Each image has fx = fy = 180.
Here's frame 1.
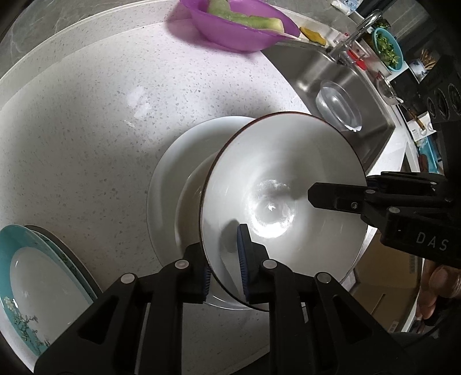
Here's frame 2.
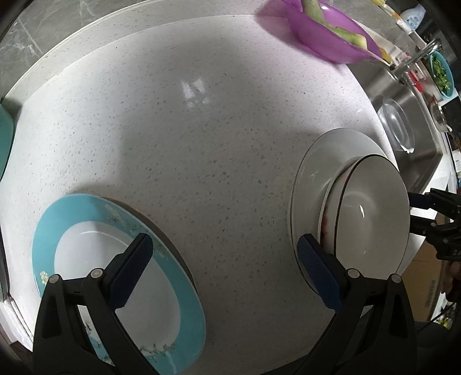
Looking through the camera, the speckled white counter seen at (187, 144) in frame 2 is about 151 millimetres away.
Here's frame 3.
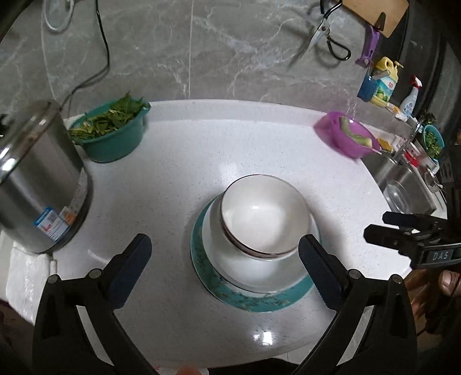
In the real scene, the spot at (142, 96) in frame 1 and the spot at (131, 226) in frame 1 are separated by 122 millimetres, point to point.
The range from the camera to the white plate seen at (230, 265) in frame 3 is 174 millimetres.
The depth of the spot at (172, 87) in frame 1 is 158 millimetres.
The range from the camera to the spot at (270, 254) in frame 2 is 145 millimetres.
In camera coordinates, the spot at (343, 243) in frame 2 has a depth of 139 millimetres.
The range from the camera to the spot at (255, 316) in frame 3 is 196 millimetres.
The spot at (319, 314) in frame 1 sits 47 millimetres from the camera.
